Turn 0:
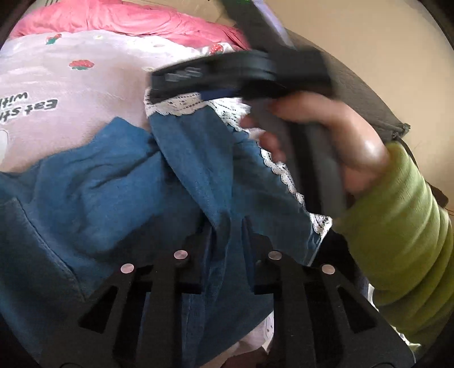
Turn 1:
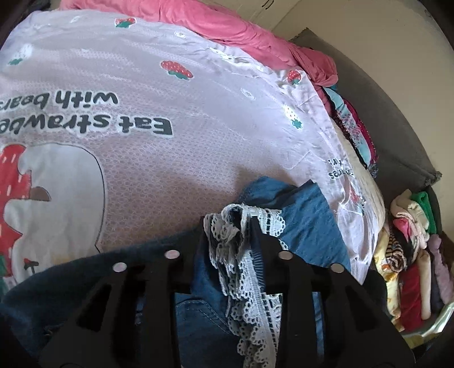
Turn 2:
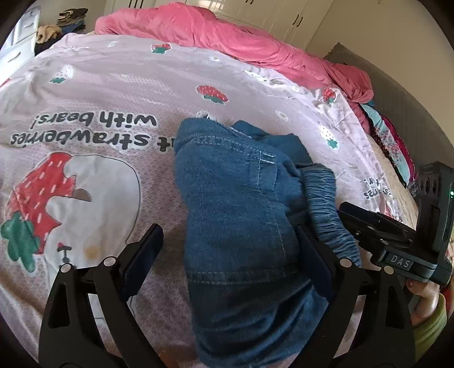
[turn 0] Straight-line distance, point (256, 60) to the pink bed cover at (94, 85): twenty-five centimetres.
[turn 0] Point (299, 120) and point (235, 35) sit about one hundred eighteen centimetres from each other.
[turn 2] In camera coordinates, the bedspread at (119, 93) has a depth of nineteen centimetres.
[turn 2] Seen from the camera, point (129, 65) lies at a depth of twenty-five centimetres.
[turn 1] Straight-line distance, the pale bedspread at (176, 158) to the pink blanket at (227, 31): sixty-seven centimetres.
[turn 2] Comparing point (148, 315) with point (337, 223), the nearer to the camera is point (148, 315).
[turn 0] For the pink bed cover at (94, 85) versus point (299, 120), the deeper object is the pink bed cover at (94, 85).
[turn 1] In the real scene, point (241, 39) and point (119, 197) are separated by seventy-six centimetres, point to point.
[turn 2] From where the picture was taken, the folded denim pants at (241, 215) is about ten centimetres away.
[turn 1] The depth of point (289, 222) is fifteen centimetres.
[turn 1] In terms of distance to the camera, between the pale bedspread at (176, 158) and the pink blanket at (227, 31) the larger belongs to the pink blanket.
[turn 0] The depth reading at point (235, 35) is eighty-six centimetres.
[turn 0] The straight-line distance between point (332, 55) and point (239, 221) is one hundred ninety-one centimetres.
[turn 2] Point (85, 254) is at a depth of nine centimetres.
